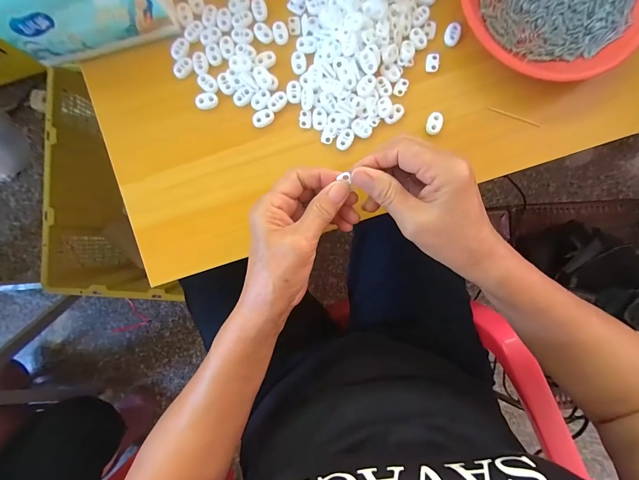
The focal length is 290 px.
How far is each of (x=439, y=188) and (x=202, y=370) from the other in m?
0.246

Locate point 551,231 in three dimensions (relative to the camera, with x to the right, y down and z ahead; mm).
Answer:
(383, -14, 482)

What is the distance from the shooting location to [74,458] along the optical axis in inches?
20.89

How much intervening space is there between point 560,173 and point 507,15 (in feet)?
2.395

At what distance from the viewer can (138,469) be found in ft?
0.841

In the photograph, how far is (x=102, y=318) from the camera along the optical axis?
0.834 m

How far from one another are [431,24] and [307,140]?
0.582 feet

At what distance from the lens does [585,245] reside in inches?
18.18

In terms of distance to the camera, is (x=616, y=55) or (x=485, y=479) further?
(x=616, y=55)

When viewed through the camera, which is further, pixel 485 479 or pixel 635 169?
pixel 635 169

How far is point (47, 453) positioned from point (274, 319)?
57.5cm

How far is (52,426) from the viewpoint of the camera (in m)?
0.505

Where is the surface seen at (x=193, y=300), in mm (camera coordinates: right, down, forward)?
(-187, 90, 433)

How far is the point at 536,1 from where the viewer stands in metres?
0.299

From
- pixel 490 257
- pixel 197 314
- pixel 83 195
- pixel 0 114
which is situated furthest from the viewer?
pixel 0 114

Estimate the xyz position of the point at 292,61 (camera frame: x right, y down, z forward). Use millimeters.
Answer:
(-28, -185, 303)

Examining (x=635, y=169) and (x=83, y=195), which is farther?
(x=635, y=169)

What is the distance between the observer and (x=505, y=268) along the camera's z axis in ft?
0.731

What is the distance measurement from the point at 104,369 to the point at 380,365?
883 millimetres

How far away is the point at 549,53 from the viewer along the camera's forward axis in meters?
0.303

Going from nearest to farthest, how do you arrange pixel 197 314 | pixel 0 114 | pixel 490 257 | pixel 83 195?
pixel 490 257
pixel 197 314
pixel 83 195
pixel 0 114

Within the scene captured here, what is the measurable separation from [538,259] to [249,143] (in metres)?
0.506

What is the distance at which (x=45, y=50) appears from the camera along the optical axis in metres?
0.278
